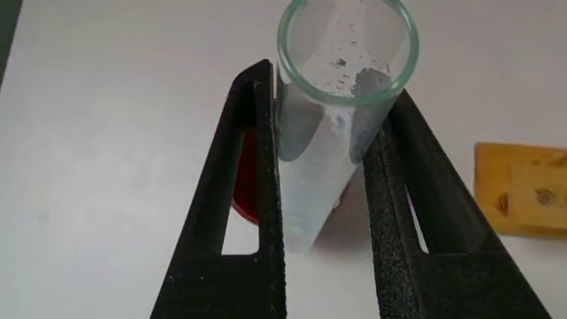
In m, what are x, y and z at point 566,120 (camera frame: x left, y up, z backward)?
(-0.212, 0.030, -0.421)

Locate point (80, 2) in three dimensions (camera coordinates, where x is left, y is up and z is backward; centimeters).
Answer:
(18.2, 14.1, -48.4)

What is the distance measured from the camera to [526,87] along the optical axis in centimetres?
42.9

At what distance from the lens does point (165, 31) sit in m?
0.470

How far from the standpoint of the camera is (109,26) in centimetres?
47.6

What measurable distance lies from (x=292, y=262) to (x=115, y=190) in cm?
15.1

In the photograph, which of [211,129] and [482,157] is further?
[211,129]

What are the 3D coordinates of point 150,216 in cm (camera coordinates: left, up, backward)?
(10.3, -4.4, -43.9)

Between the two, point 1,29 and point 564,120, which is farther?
point 1,29

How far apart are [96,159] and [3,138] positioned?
86 millimetres

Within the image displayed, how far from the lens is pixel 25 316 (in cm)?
43.5

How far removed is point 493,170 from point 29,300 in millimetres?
361

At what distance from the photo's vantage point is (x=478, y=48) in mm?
439

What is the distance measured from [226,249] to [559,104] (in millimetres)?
273

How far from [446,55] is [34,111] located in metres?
0.344

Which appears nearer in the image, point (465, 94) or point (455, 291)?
point (455, 291)

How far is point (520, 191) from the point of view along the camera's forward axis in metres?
0.329

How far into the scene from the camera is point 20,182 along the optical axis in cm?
45.6

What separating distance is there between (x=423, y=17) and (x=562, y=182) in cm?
18.2

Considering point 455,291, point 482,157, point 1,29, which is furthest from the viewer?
point 1,29

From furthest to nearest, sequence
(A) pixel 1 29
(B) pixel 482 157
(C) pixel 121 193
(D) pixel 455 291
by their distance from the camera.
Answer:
(A) pixel 1 29
(C) pixel 121 193
(B) pixel 482 157
(D) pixel 455 291

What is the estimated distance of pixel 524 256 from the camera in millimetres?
407

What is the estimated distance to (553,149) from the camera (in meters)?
0.404
